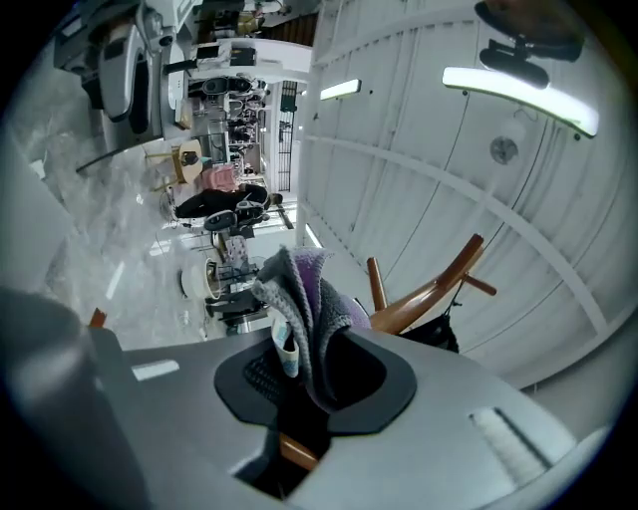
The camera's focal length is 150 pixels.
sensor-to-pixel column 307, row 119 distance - 10.0 ft
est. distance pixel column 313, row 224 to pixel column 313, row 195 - 2.7 ft
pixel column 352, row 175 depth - 8.0 ft
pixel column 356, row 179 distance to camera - 7.8 ft
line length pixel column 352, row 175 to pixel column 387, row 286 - 6.4 ft
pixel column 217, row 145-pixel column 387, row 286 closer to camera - pixel column 387, row 286
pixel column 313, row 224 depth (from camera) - 13.4 ft
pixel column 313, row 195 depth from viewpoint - 13.4 ft
